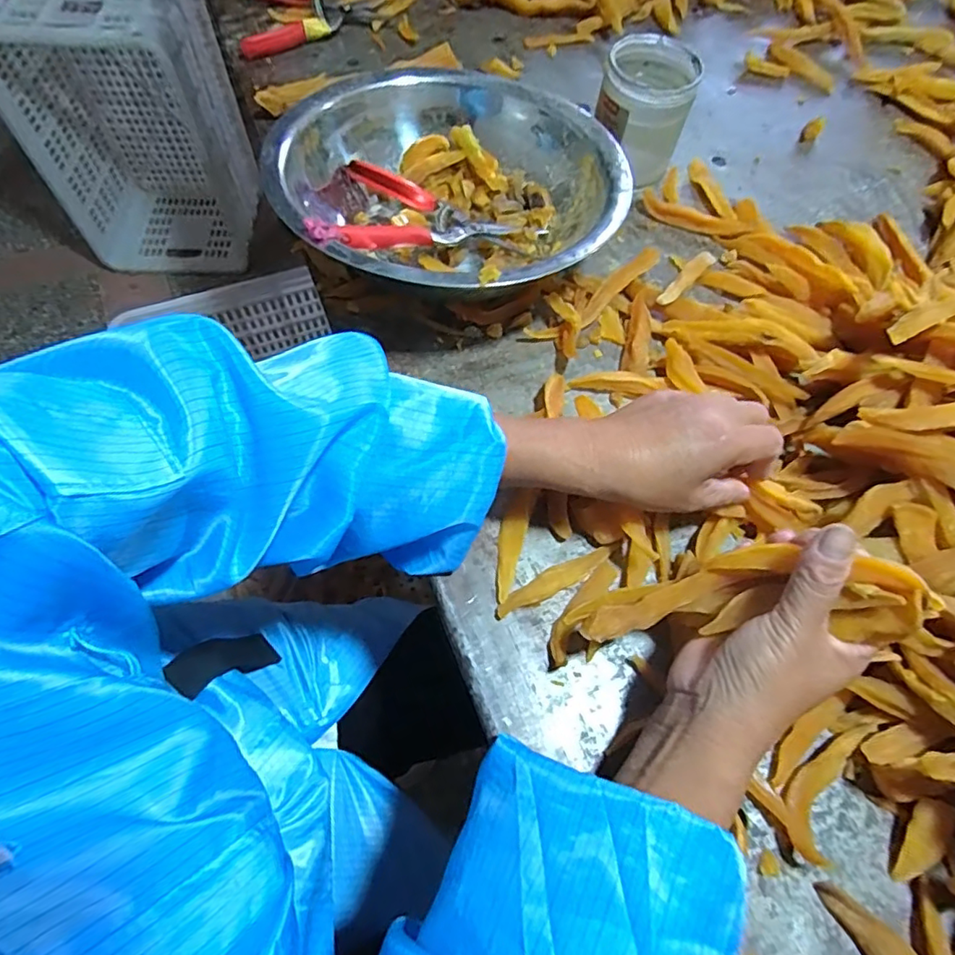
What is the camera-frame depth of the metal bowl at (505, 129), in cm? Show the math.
Opposite edges: (261, 181), (633, 181)
True size across the line of sight ≈ 30.5 cm
Apparent size = 633 - 261 = 372 px
Focal length ≈ 570 px
Depth = focal length * true size / apparent size = 570 * 30.5 / 372 = 46.7 cm
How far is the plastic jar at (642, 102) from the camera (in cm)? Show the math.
Opposite edges: (691, 50), (635, 189)
True size across the line of sight ≈ 14.1 cm
Apparent size = sqrt((691 - 635)^2 + (189 - 50)^2) = 150 px
Depth = focal length * true size / apparent size = 570 * 14.1 / 150 = 53.6 cm
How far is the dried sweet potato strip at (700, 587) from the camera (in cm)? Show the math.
Opposite edges: (582, 633), (804, 543)
True size across the line of sight ≈ 13.0 cm
Apparent size = sqrt((804 - 582)^2 + (633 - 543)^2) = 240 px
Depth = focal length * true size / apparent size = 570 * 13.0 / 240 = 30.9 cm
